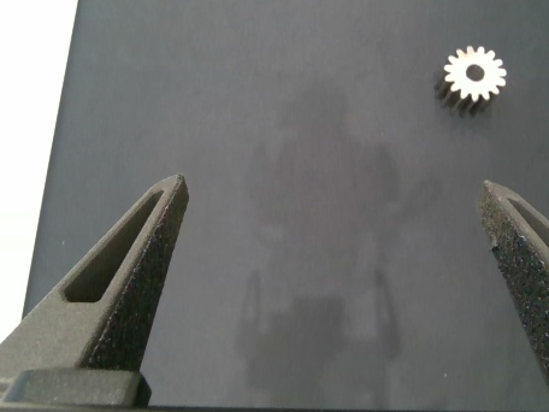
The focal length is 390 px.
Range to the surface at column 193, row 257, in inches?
13.3 inches

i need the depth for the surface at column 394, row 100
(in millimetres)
348 millimetres

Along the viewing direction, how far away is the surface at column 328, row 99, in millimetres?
355 millimetres

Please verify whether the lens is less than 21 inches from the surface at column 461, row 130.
yes

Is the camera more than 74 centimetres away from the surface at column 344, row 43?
no

